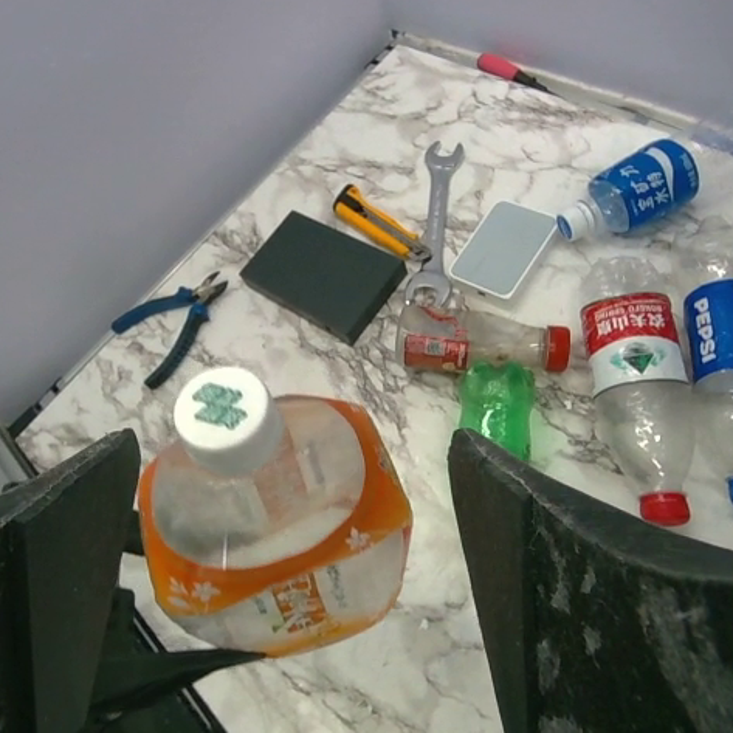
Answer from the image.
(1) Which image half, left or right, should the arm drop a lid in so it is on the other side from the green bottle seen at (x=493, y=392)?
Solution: left
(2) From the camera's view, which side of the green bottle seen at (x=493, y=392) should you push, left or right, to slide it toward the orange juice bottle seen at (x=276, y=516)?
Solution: right
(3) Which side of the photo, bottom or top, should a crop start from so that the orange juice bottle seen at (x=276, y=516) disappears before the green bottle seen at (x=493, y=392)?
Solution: bottom
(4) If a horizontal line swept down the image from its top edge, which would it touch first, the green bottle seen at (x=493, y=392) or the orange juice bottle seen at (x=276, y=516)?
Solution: the green bottle
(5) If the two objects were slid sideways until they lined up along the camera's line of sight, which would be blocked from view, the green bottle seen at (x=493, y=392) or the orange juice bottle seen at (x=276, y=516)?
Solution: the green bottle
